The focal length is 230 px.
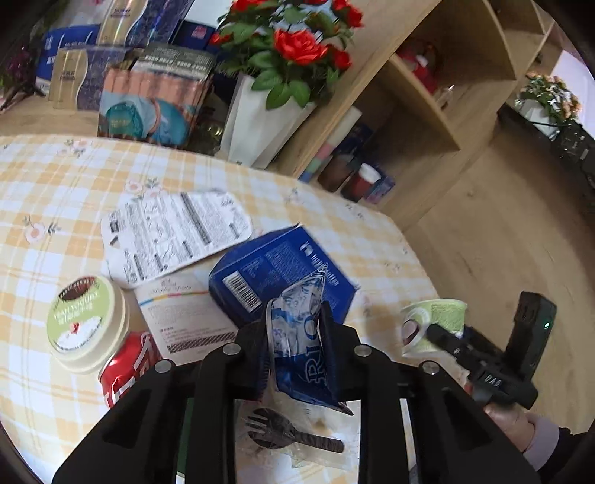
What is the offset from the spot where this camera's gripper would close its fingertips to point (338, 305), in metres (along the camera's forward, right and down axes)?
(0.124, 0.049, 0.032)

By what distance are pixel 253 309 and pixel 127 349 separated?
4.46 inches

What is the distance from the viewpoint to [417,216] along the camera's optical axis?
73.5 centimetres

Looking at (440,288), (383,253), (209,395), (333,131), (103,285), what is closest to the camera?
(209,395)

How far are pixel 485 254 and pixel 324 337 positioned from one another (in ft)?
2.427

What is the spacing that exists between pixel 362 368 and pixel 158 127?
0.434 m

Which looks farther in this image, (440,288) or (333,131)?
(440,288)

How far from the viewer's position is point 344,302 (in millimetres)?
264

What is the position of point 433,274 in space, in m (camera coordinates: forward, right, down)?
(0.686, 0.477, 0.093)

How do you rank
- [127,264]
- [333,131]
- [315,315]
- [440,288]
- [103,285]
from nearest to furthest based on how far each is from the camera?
[315,315], [103,285], [127,264], [333,131], [440,288]

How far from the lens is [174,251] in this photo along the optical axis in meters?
0.210

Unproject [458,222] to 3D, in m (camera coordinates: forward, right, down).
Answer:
(0.630, 0.551, -0.087)

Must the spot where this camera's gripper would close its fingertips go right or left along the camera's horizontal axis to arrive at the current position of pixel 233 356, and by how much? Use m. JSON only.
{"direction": "left", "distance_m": 0.022}

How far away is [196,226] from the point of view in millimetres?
232

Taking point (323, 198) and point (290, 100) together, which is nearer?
point (290, 100)

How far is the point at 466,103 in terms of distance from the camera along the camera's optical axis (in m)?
0.479

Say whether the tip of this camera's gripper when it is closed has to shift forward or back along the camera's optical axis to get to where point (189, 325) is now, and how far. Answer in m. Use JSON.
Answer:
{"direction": "forward", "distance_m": 0.023}

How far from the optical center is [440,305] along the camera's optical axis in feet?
0.656

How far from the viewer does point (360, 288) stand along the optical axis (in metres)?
0.371

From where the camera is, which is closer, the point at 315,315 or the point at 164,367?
the point at 164,367

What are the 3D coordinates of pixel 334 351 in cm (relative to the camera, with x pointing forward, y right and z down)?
(7.8, 1.4, 3.8)

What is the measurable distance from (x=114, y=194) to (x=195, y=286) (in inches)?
6.66

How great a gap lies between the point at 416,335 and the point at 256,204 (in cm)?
29.5

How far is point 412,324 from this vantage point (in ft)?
0.676

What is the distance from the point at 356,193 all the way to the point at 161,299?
59.0cm

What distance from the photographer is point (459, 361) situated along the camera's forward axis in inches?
6.06

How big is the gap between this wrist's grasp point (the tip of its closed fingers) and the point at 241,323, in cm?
7.6
